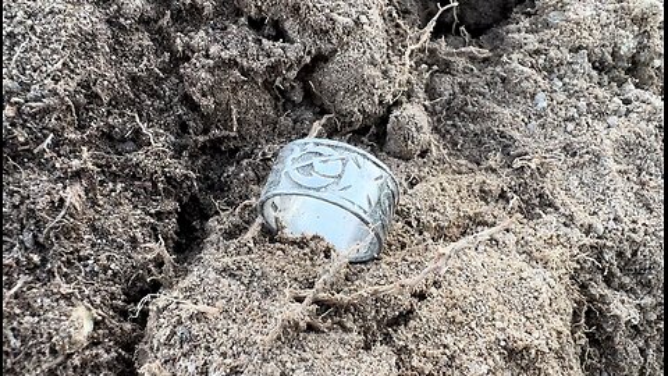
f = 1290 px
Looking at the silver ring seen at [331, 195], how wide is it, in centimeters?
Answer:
2.1 cm
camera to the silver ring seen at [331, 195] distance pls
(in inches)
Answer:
8.1 in
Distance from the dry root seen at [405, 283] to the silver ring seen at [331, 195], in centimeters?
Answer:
1.8 cm
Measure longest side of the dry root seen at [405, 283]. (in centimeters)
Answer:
3.8 cm
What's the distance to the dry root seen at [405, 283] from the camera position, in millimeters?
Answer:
203 mm
